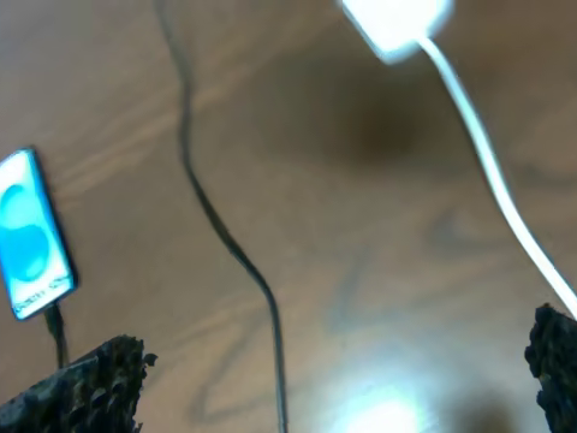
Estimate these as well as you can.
How far are the tips of the gripper jaws from the phone at (36,270), in m?
Answer:
0.375 m
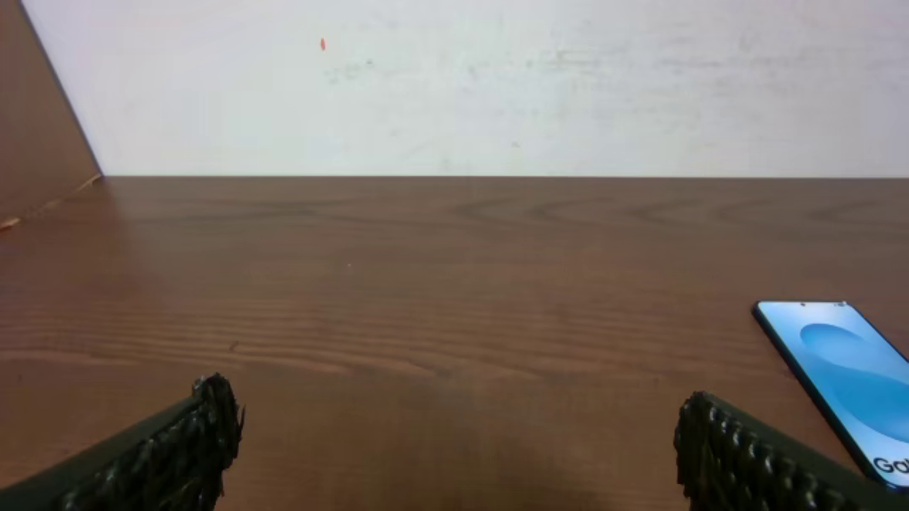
How far are the tips of the gripper jaws from the phone at (850,368), in m?
Answer:
0.344 m
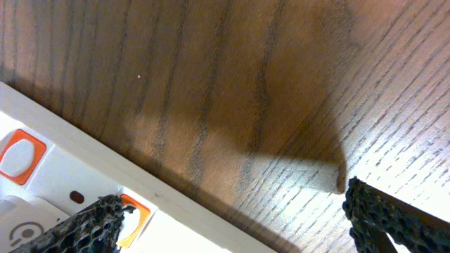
How far are the tips of the gripper jaws from the orange switch at (22,140), in m?
Answer:
0.094 m
